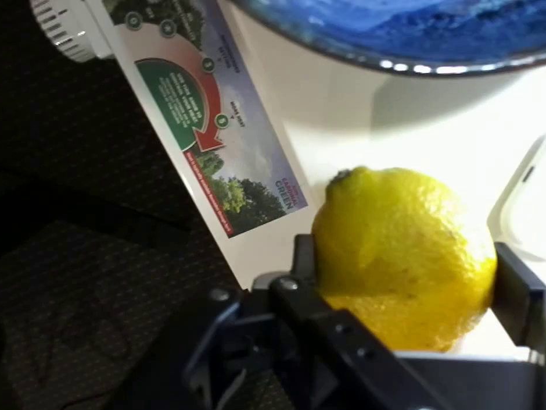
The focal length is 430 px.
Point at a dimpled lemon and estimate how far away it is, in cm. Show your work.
Location: (406, 238)
Opposite edges: (325, 199), (483, 314)
Size in pixels = sqrt((483 - 325)^2 + (314 - 199)^2) = 195 px
Actual size ≈ 6.7 cm
Depth = focal length * actual size / size in pixels = 430 * 6.7 / 195 = 14.8 cm
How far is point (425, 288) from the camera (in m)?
0.138
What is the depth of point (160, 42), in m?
0.313
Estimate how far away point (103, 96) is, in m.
0.923
